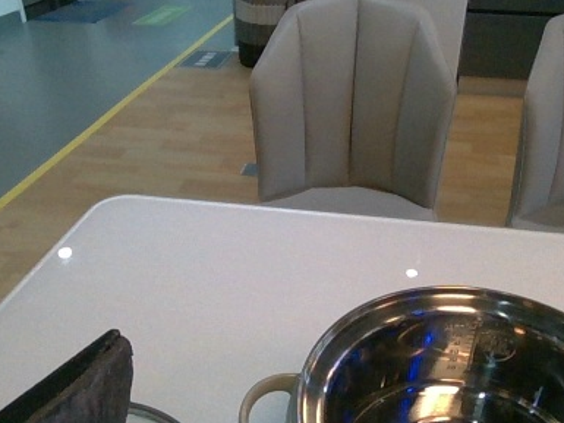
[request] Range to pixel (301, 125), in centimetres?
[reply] 146.6 centimetres
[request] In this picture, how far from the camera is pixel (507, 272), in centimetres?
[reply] 71.2 centimetres
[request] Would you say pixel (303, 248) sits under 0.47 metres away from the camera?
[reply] no
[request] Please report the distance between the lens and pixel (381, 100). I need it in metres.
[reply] 1.429 metres
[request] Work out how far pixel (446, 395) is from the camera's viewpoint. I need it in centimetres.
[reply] 44.4 centimetres
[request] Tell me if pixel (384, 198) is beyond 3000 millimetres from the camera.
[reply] no
